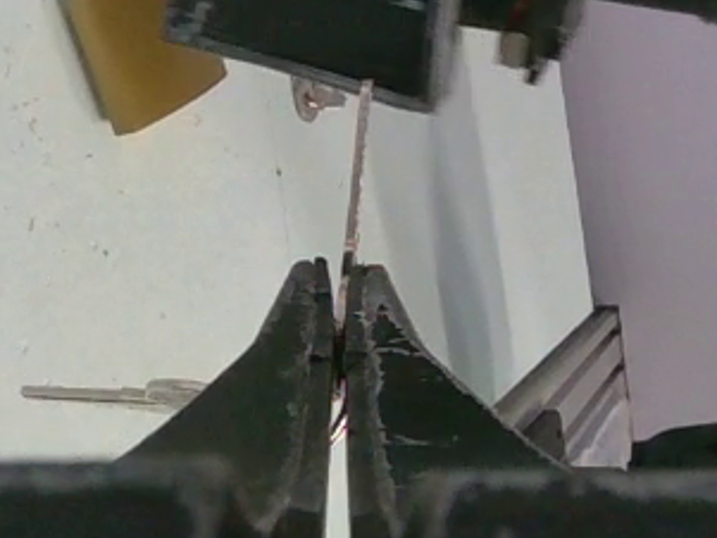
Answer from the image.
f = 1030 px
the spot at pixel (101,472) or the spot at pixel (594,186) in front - The spot at pixel (101,472)
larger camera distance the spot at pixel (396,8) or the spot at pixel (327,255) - The spot at pixel (327,255)
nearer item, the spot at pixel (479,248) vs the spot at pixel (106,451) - The spot at pixel (106,451)
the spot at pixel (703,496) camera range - 0.035 m
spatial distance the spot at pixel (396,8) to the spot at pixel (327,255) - 0.212 m
